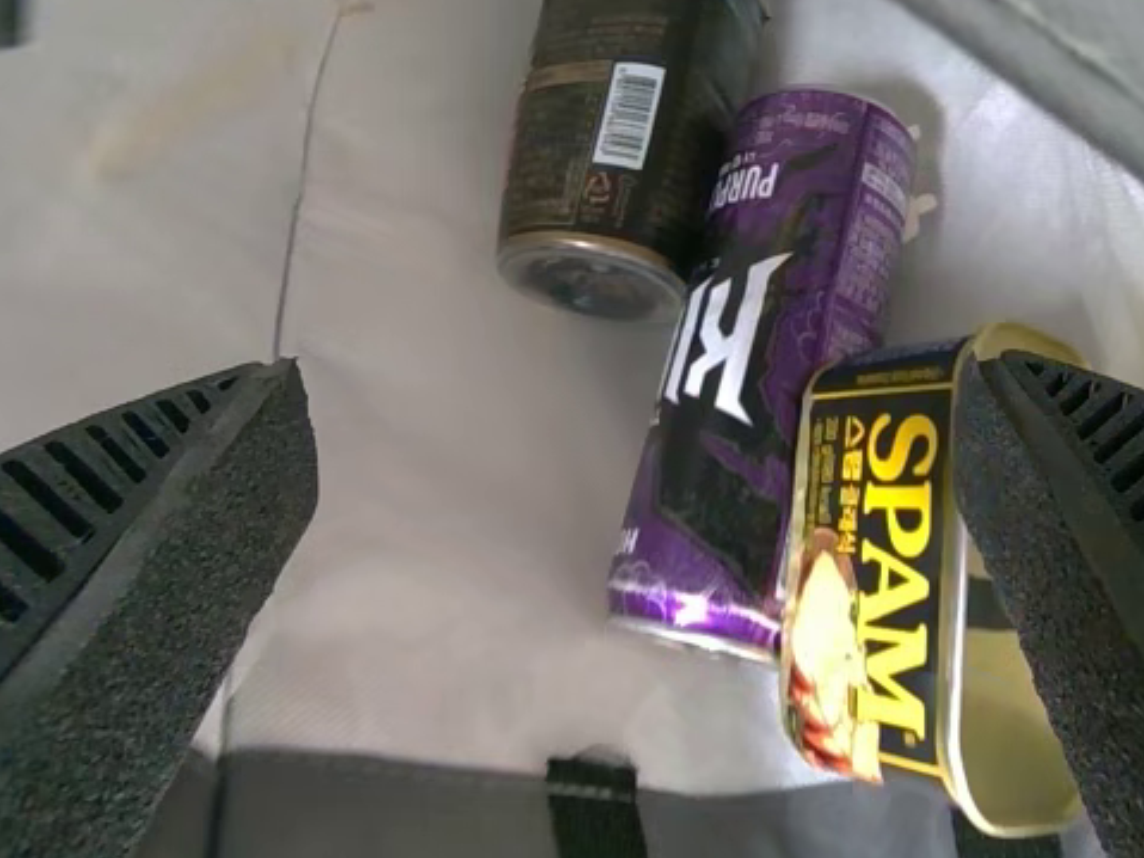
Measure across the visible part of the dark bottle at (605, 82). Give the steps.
Physical span: about 6.7 cm
Edge pixels: (531, 61), (731, 118)
Apparent span = sqrt((731 - 531)^2 + (118 - 61)^2) = 208 px
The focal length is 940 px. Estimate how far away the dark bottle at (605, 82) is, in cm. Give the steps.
Depth = focal length * physical span / apparent span = 940 * 6.7 / 208 = 30.3 cm
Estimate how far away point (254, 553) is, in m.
0.100
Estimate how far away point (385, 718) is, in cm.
19.3
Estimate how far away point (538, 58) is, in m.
0.297
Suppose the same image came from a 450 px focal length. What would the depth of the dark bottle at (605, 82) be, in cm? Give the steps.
Depth = focal length * physical span / apparent span = 450 * 6.7 / 208 = 14.5 cm
